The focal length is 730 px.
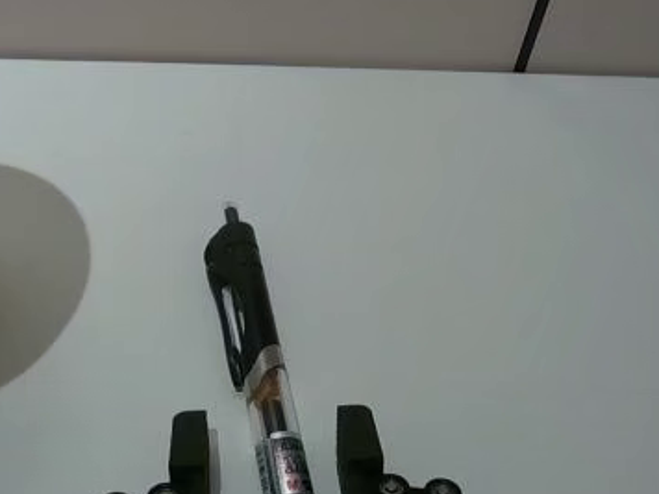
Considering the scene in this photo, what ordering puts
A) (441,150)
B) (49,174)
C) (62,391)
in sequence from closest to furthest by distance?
(62,391) < (49,174) < (441,150)

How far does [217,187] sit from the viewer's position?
0.786 ft

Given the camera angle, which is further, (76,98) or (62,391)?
(76,98)

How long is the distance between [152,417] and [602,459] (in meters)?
0.12

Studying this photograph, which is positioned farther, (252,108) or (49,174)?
(252,108)

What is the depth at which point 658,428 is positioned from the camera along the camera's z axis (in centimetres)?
20.5

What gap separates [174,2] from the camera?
25.8 centimetres

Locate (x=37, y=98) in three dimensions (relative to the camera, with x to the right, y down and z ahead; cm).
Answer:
(-10.8, -5.5, 25.8)

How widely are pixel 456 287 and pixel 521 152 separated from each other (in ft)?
0.21

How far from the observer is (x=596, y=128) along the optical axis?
27.0 centimetres

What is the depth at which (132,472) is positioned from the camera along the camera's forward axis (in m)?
0.18

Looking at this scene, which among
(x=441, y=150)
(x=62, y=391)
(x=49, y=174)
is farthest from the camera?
(x=441, y=150)

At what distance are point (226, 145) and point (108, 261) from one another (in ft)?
0.20

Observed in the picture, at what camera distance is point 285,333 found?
0.693 feet

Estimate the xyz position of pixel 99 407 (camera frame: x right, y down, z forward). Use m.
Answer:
(-0.062, 0.043, 0.192)

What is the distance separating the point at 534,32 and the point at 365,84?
6.5 cm

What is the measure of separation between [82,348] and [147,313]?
0.068 feet

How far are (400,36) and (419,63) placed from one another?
16 mm

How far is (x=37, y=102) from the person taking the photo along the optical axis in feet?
0.84

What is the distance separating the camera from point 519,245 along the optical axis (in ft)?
0.78

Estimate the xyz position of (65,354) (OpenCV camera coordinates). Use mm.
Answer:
(-74, 30, 200)

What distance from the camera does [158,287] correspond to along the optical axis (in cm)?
21.5

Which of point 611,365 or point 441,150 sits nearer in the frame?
point 611,365
